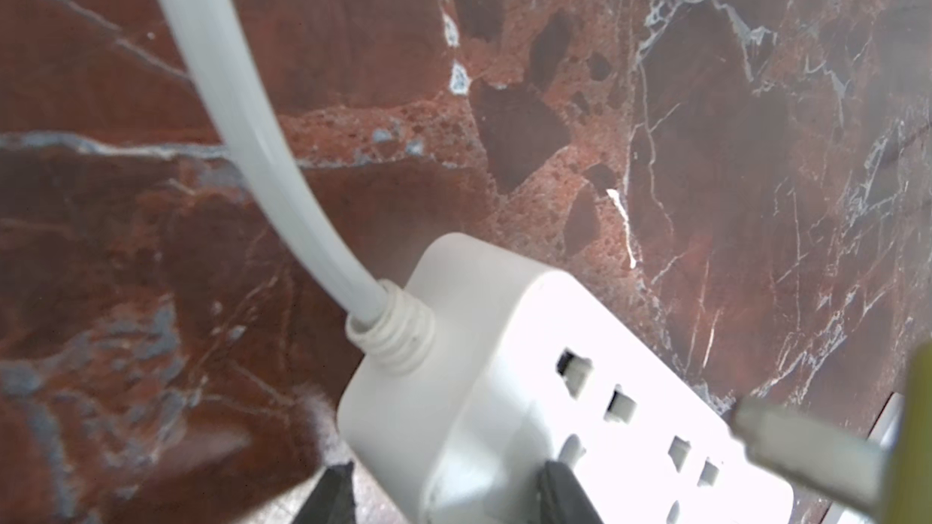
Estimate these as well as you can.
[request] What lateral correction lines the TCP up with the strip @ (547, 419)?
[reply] Right by 1.9 centimeters
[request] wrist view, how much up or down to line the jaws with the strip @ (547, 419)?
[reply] Up by 1.4 centimeters
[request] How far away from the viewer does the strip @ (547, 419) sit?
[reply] 9.2 centimeters
